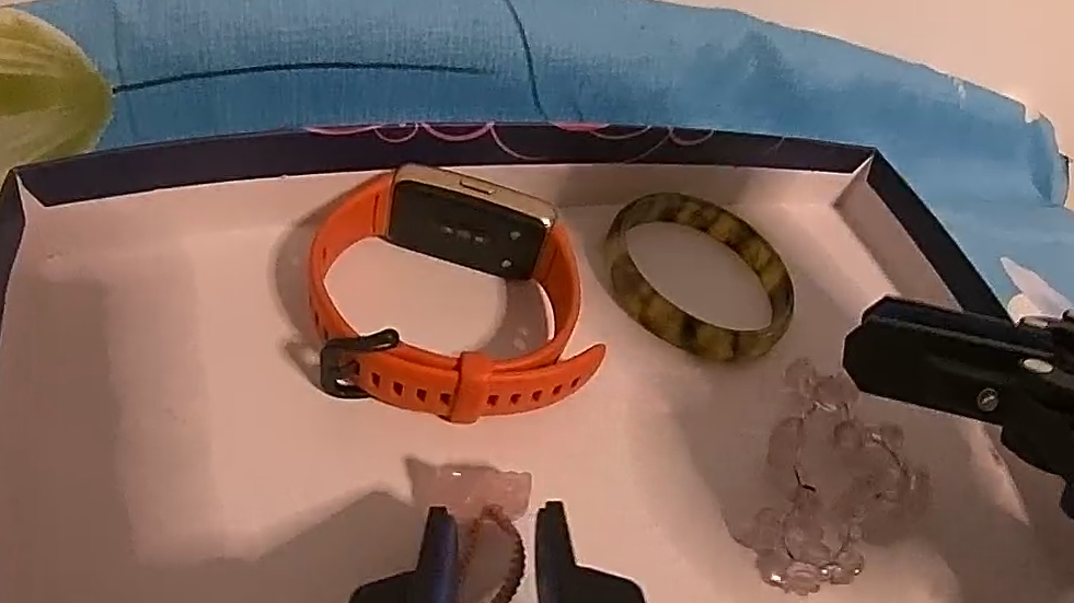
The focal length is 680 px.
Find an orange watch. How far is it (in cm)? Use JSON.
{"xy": [441, 213], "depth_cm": 16.8}
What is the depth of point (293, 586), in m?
0.120
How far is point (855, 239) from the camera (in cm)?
24.0
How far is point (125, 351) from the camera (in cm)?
14.1
